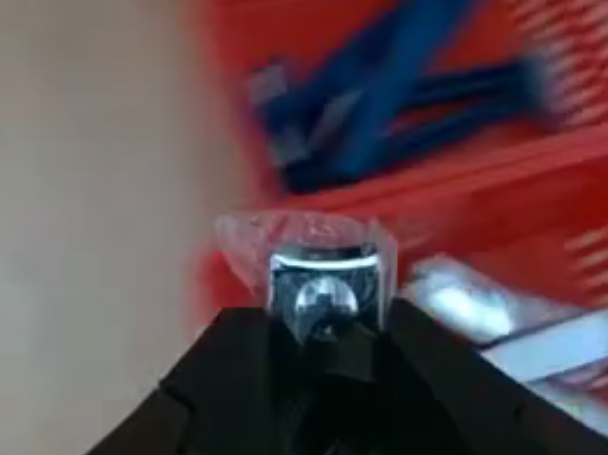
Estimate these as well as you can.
Using depth, how far is the silvery foil sachet located at 304,262 from point 574,137? Give it in centimeters.

15.3

Give me the range from the camera to the silvery foil sachet located at 304,262. Give it in centimeters.

8.9

I'd like the distance from the camera to point 125,250. Give it in centimeters.

23.8

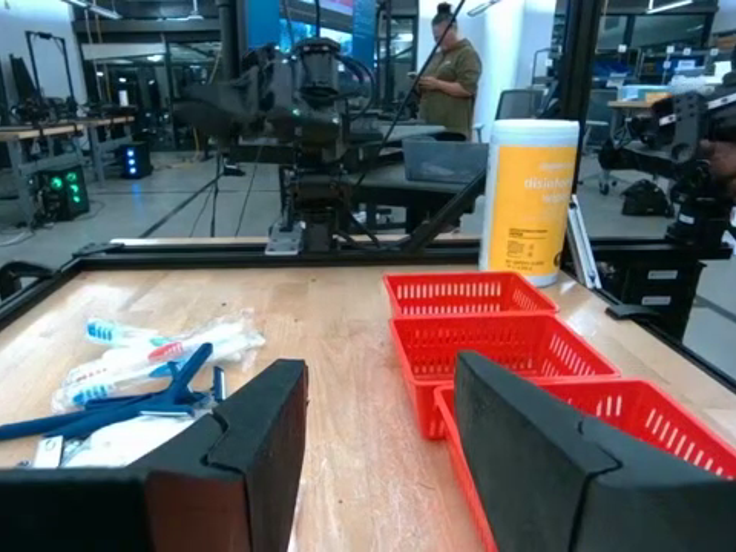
Using depth, how far is point 528,439 from point 83,427? Give it in centimeters.

37.6

Give me the range from the camera to point 706,339. Give it in centimeters.

214.4

I'd like the distance from the camera to point 45,128. Give it in centimeters.

363.5

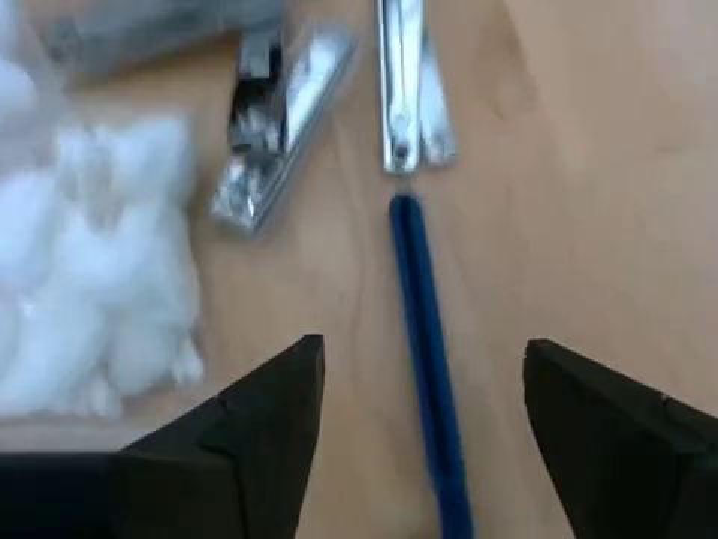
Using depth, how far is the dark blue stick located at 425,352 from point 588,256? Give it in centimeters.

6.2

Give me the range from the camera to point 416,204. Give it in centimeters.

15.2

I'd like the distance from the camera to the dark blue stick located at 425,352. Give it in centimeters.

14.1

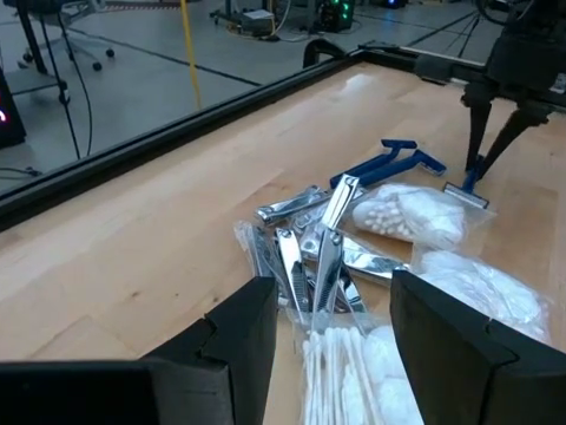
Using depth, how far is point 382,374 from the nail clippers located at 311,241? Give it in centimeters.

11.0

Give me the range from the camera to the nail clippers located at 311,241. Give it in centimeters.

27.0

I'd like the distance from the camera to point 109,132. Give it in centimeters.

218.9

